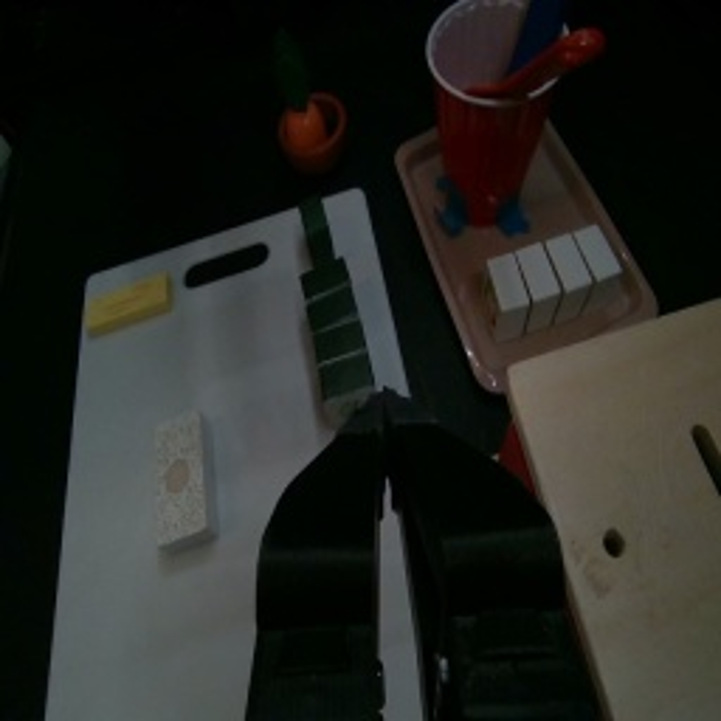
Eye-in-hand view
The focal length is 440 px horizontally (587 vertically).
Prompt: Give me the range from the camera to the drawer seen at (635,423). (in cm) Just the number.
Response: 20.9

Prompt: What's the depth of the white sheet seen at (271,452) in this frame in cm? Just the number.
Response: 34.4

Prompt: Tell me the distance from the camera to the surface at (542,215). (in cm) Just the number.
Response: 39.7

Prompt: depth from camera for the surface at (105,666)
(in cm) Just the number.
Response: 29.7

Prompt: Please report the distance between the lens and the surface at (333,649). (in cm) Just the number.
Response: 7.0

Prompt: Guess how far the surface at (23,697) is from the lens. (in cm) Just the number.
Response: 29.6

Prompt: Can you tell if the surface at (195,575) is closer to the camera than the surface at (198,288)? Reply YES or NO.
Response: YES

